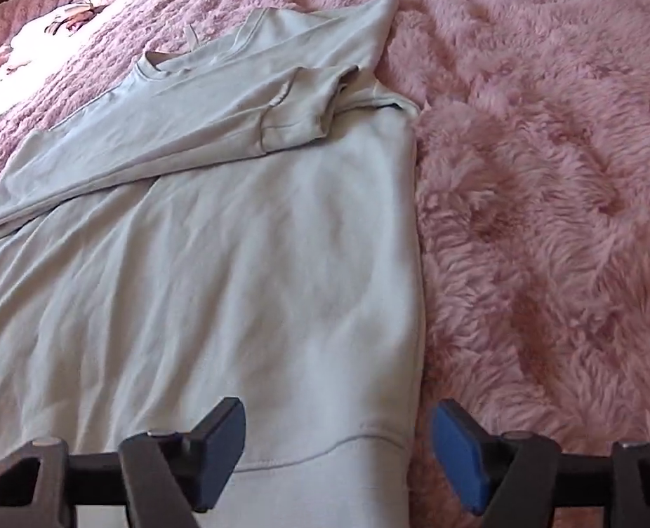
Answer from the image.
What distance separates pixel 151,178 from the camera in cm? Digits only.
41.4

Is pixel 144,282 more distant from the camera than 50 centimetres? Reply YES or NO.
NO

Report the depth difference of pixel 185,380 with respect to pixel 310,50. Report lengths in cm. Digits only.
-23.1

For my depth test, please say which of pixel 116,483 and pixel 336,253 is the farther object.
pixel 336,253

